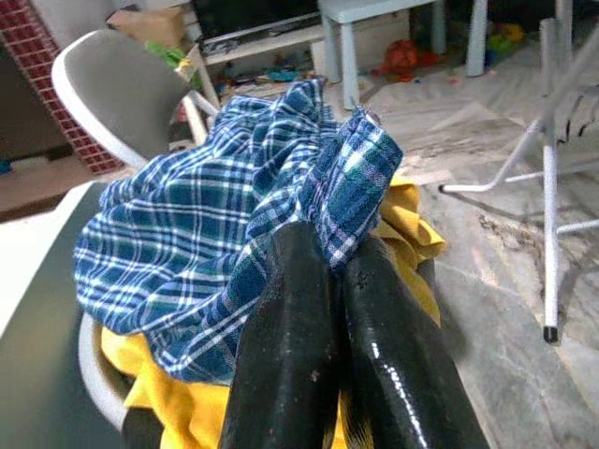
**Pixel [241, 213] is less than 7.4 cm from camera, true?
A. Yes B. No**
B

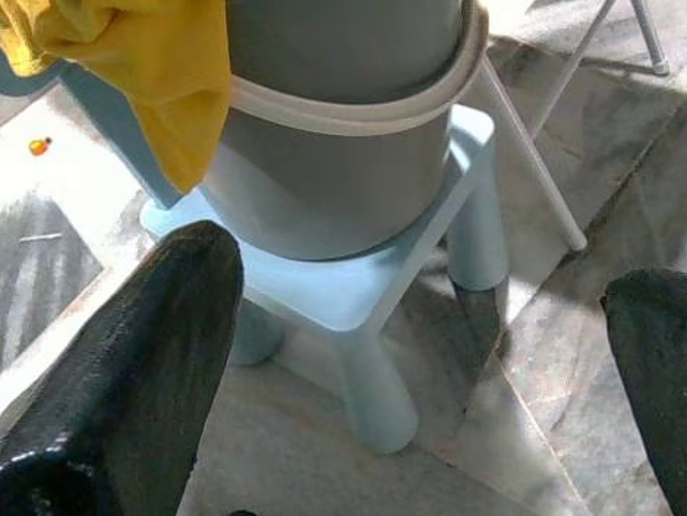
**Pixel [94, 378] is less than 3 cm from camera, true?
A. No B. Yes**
A

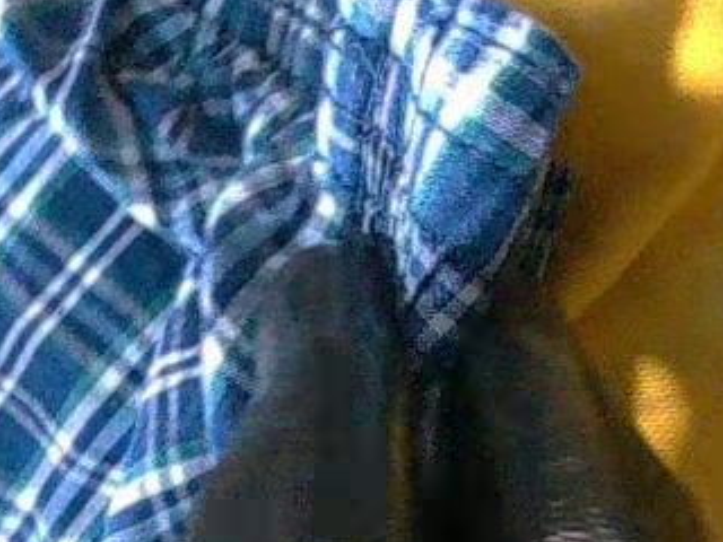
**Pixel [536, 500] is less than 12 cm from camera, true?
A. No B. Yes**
B

